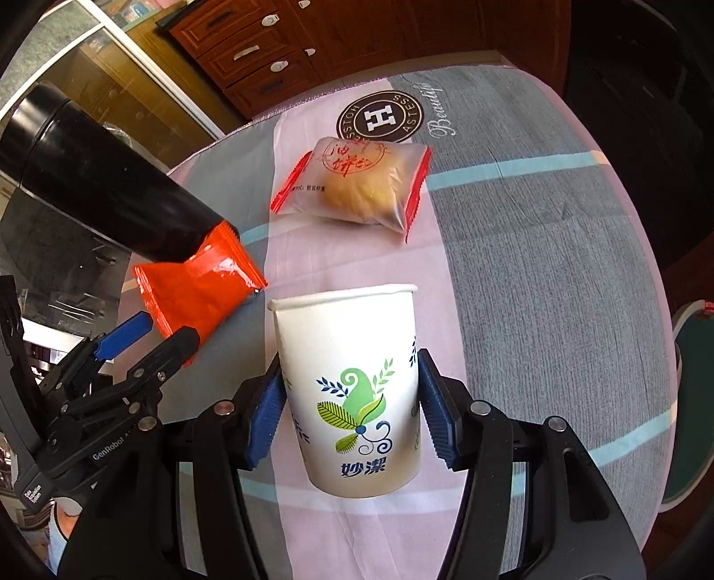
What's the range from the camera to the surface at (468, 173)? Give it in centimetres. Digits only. 17.6
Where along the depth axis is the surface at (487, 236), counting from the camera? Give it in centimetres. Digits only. 15.8
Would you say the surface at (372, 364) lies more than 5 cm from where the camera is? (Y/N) Y
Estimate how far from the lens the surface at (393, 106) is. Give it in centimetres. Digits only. 21.7
